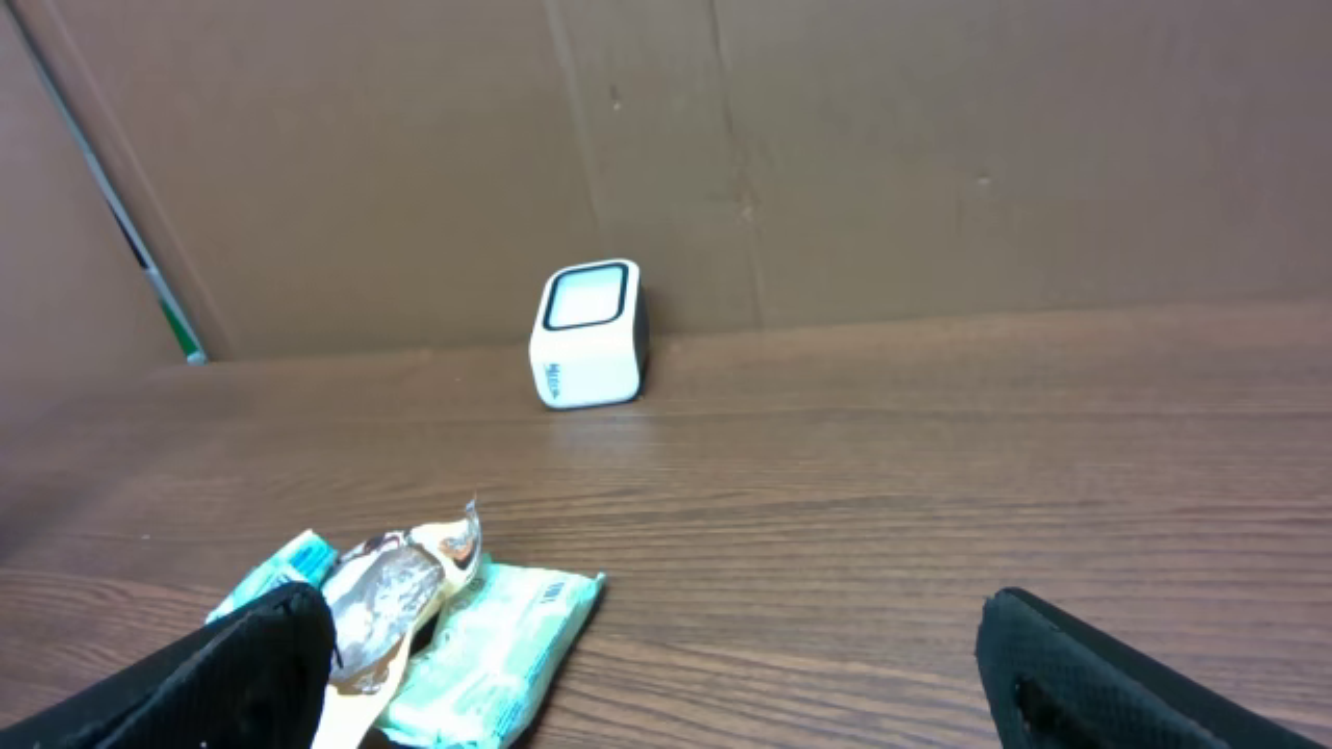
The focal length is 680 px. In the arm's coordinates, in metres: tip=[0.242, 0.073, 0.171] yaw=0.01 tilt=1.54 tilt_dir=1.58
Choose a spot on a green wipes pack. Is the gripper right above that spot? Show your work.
Green wipes pack: pixel (469, 695)
Going straight down, the gripper lands: below the image
Error right in the image: about -0.114 m
Error up in the image: about 0.123 m
Image right, in the arm's axes = (cos(yaw), sin(yaw)) = (cos(0.01), sin(0.01)) = (1.000, 0.010)
Image up, in the arm's axes = (-sin(yaw), cos(yaw)) = (-0.010, 1.000)
Move = error right * image right + error up * image up = -0.114 * (1.000, 0.010) + 0.123 * (-0.010, 1.000) = (-0.115, 0.122) m
Target = tip + move = (0.242, 0.073) + (-0.115, 0.122) = (0.127, 0.195) m
Length of the move = sqrt((-0.115)^2 + 0.122^2) = 0.168 m
Lined up (within 0.02 m)? 0.168 >= 0.02, so no
